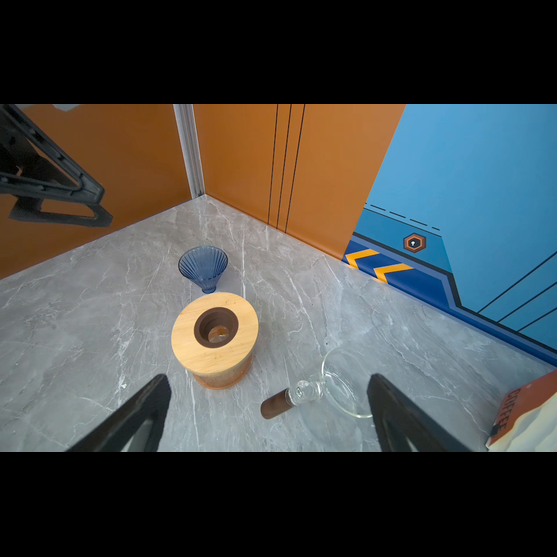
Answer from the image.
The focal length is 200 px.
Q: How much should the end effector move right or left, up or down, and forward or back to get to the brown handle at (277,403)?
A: 0.009 m right; 0.163 m down; 0.089 m forward
